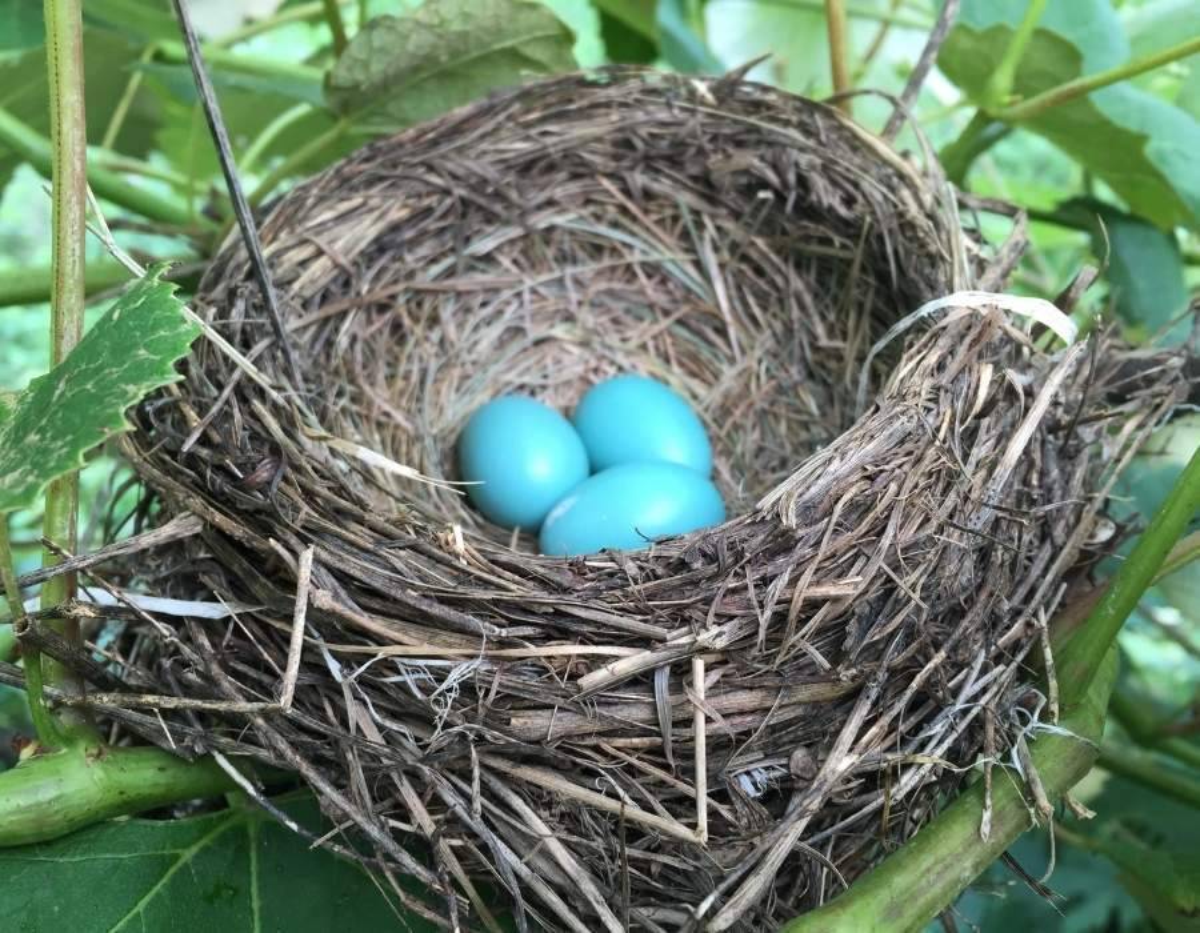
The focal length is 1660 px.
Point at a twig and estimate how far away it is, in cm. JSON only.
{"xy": [700, 751], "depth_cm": 20.6}
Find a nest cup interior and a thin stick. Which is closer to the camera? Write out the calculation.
Nest cup interior: pixel (603, 280), depth ≈ 30.2 cm
Thin stick: pixel (590, 797), depth ≈ 20.5 cm
Comparison: 20.5 < 30.2
Closer to the camera: thin stick
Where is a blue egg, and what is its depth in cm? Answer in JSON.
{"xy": [631, 509], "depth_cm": 26.0}
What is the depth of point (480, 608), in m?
0.213
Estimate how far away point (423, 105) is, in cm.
27.4
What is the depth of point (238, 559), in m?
0.215
